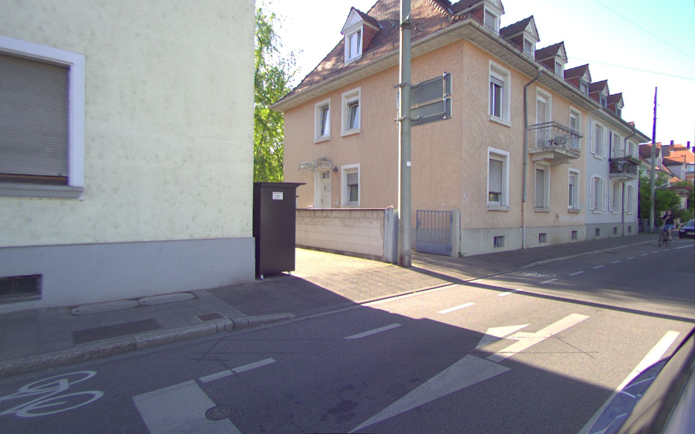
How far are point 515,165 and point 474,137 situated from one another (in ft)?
10.5

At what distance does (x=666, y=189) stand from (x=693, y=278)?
3035cm

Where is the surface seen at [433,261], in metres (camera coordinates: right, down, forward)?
(2.65, 1.37, 10.55)

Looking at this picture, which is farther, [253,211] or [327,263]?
[327,263]

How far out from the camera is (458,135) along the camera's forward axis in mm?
12239

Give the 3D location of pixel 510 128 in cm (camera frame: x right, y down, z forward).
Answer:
(667, -323, 1425)

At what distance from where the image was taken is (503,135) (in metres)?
13.9

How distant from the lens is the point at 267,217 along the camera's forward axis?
746cm

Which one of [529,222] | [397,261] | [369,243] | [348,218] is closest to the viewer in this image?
[397,261]

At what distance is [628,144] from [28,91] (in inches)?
1266

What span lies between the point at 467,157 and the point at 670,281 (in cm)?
617

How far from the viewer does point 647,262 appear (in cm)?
1185

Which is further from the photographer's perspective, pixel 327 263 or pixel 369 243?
pixel 369 243

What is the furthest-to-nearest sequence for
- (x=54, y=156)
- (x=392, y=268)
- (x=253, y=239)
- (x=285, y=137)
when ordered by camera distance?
(x=285, y=137)
(x=392, y=268)
(x=253, y=239)
(x=54, y=156)

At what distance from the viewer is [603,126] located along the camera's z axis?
22.4 meters

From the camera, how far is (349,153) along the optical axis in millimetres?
16501

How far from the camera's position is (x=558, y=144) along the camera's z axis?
57.3ft

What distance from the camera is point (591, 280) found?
8.57m

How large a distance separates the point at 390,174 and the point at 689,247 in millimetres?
15705

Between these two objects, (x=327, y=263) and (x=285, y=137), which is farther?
(x=285, y=137)

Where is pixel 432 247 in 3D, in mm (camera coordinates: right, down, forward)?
(3122, 1165, 12588)

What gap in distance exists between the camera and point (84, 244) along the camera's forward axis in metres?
5.42

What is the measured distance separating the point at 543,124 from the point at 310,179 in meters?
11.0
